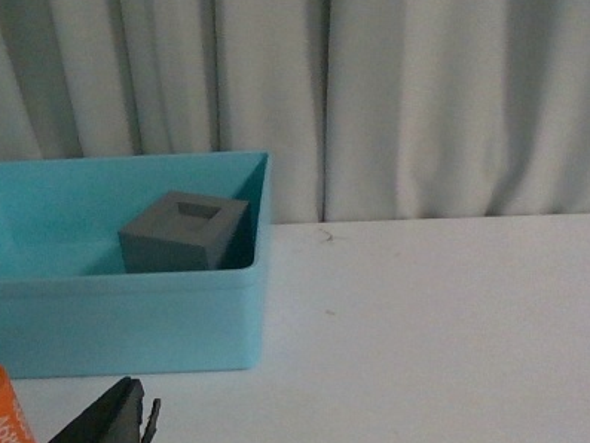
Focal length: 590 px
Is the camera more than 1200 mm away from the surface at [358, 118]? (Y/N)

N.

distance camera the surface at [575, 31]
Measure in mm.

About 579 mm.

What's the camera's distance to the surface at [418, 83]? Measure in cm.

About 62.1 cm.

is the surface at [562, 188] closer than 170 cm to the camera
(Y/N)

Y.

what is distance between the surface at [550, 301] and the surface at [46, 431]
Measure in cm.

About 45.4 cm.

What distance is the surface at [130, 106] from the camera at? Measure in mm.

About 642 mm.

